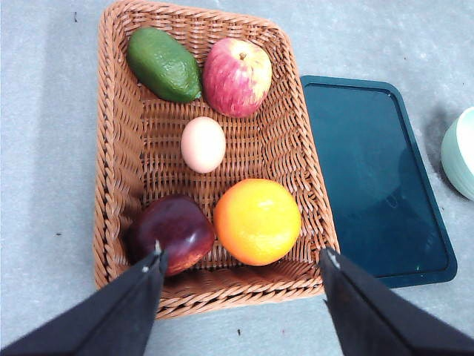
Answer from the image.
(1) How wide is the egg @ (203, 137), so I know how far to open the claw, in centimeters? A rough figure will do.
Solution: 4
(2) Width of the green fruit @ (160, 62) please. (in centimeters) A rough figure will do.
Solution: 5
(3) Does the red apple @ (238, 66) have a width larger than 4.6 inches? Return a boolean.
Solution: False
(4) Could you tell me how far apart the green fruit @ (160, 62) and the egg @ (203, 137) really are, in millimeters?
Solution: 83
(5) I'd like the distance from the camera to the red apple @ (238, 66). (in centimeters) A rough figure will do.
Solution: 32
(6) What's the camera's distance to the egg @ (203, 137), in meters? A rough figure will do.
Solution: 0.32
